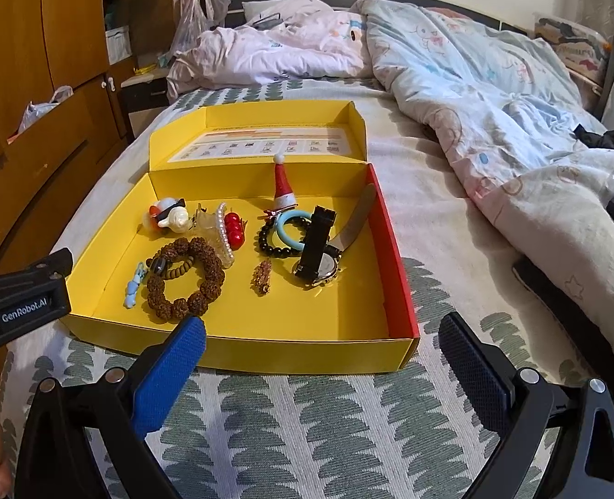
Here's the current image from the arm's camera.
**How much distance separates the camera from the blue clip at (134, 290)?**
26.7 cm

**Find the distance between the wristwatch at (319, 253) and the rumpled quilt at (512, 124).**
47.1 cm

**Distance of the wristwatch at (319, 253) from the lens?**
25.9 cm

**Identify the one closer to the camera: the small gold brooch at (263, 278) or the open yellow box at (310, 355).**
the open yellow box

**Looking at this photo, is the leaf-patterned cover at (328, 446) or the red Santa-hat clip at (283, 184) farther from where the picture was taken?**
the red Santa-hat clip

**Which lies at a shorter distance from the camera: the point at (393, 122) or the rumpled quilt at (512, 124)?**
the rumpled quilt at (512, 124)

